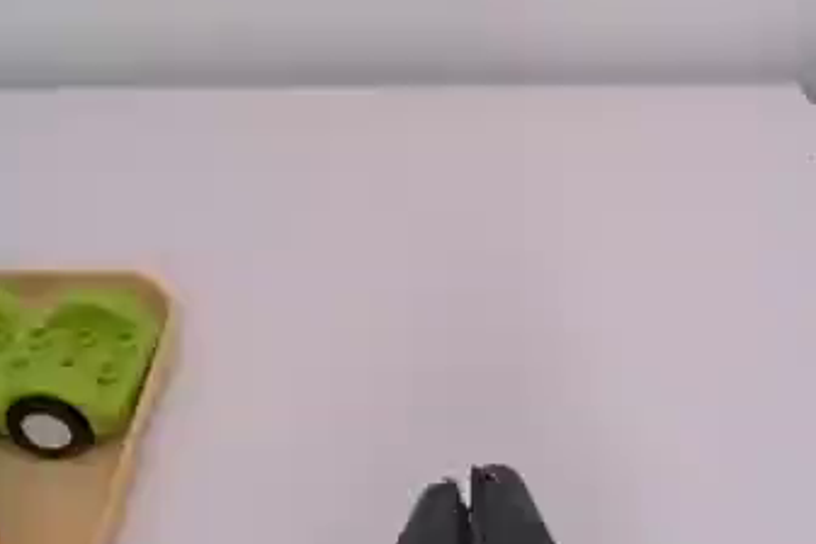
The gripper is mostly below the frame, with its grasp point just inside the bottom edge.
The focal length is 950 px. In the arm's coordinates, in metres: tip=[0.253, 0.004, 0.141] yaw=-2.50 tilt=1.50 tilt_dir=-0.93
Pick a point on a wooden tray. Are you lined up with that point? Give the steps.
Wooden tray: at (35, 491)
Where the gripper would land if it went straight down: below the picture
Offset right in the picture ≈ -0.145 m
Offset up in the picture ≈ 0.155 m
Picture right, in the arm's axes = (cos(yaw), sin(yaw)) = (cos(-2.50), sin(-2.50)) = (-0.801, -0.598)
Picture up, in the arm's axes = (-sin(yaw), cos(yaw)) = (0.598, -0.801)
Move = offset right · picture right + offset up · picture up = -0.145 · (-0.801, -0.598) + 0.155 · (0.598, -0.801) = (0.209, -0.037) m
Target = tip + move = (0.253, 0.004) + (0.209, -0.037) = (0.462, -0.033) m
Length of the move = √(0.209² + (-0.037)²) = 0.212 m
Lined up (within 0.02 m)? 0.212 ≥ 0.02, so no
